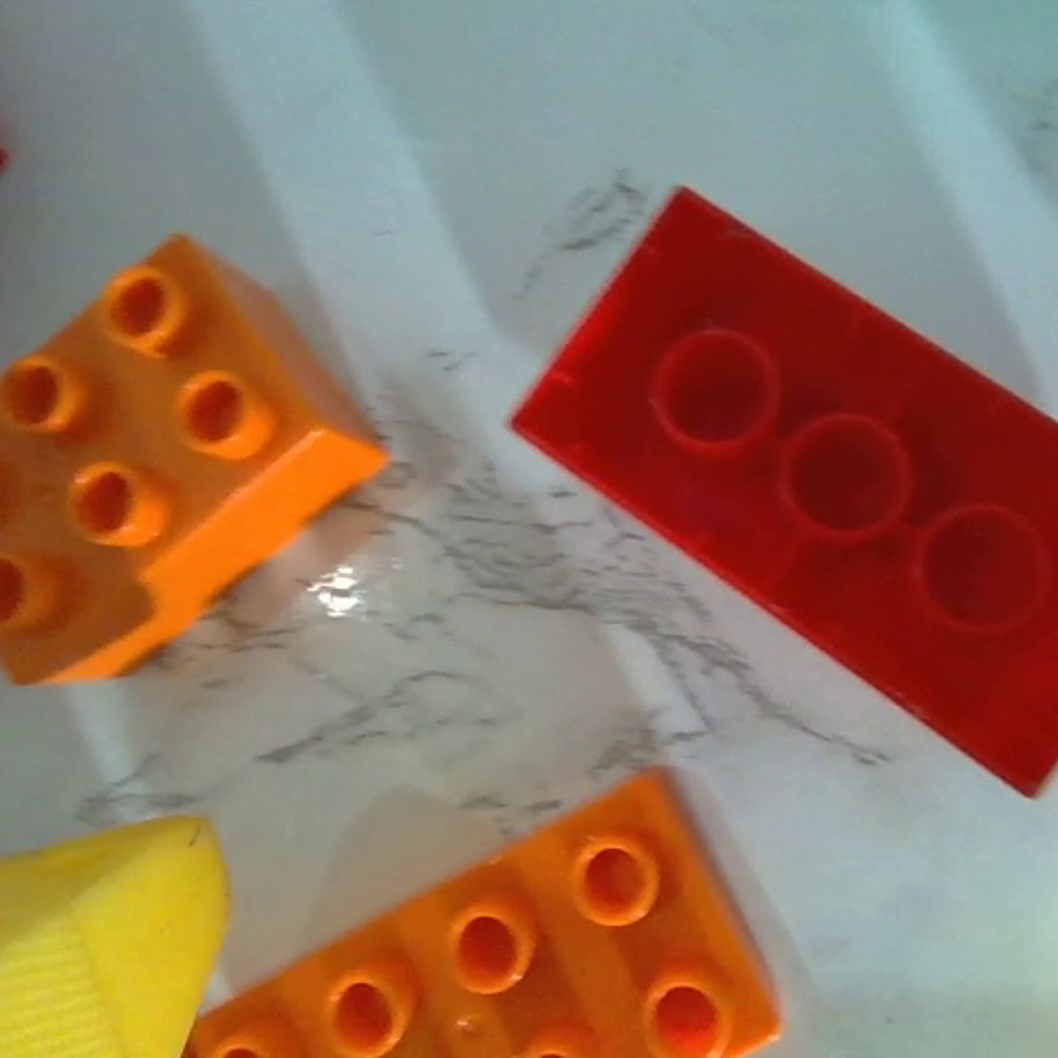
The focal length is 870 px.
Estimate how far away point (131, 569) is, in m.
0.098
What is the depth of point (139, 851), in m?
0.081
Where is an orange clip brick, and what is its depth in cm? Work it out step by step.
Pixel: (142, 461)
Opposite edges: (34, 354), (225, 588)
Span in pixels = sqrt((225 - 34)^2 + (588 - 354)^2) = 302 px
True span: about 3.4 cm
Depth = focal length * true span / span in pixels = 870 * 3.4 / 302 = 9.8 cm
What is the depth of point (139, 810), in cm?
11.6
